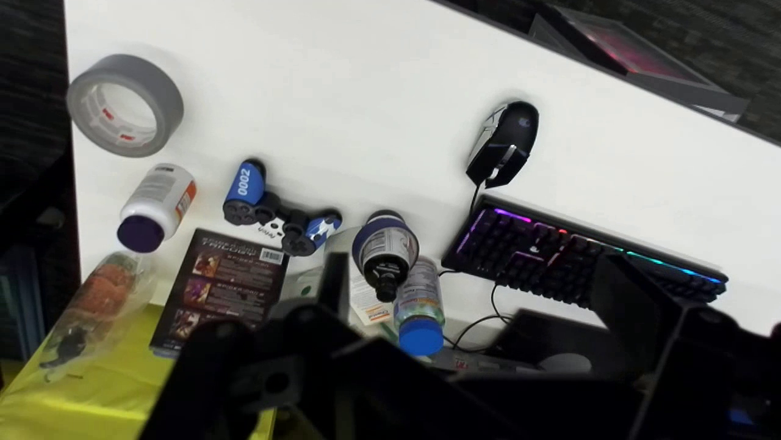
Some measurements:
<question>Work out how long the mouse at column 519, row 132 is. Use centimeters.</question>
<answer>Roughly 11 cm at its longest.</answer>
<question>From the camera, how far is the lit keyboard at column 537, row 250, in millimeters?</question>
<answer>Close to 652 mm.</answer>
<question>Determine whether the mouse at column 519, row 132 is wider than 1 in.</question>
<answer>Yes.</answer>
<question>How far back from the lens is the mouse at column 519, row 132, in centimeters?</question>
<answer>Close to 51 cm.</answer>
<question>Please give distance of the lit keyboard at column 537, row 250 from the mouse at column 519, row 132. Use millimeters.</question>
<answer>Roughly 211 mm.</answer>
